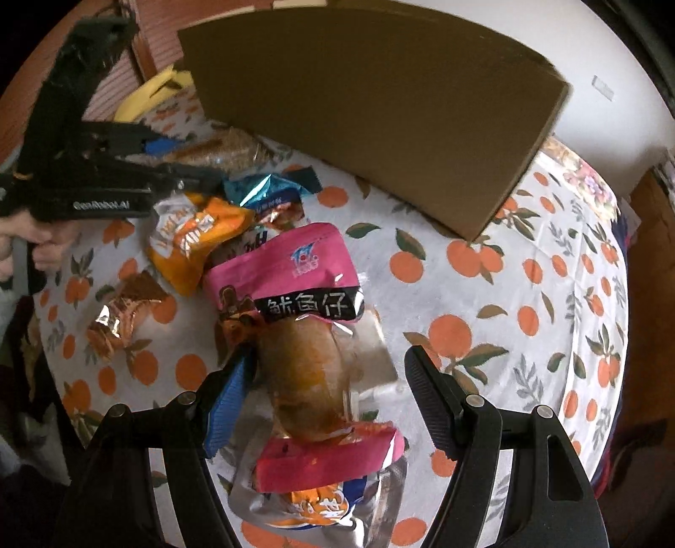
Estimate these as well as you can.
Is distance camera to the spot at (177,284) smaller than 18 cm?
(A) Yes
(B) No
A
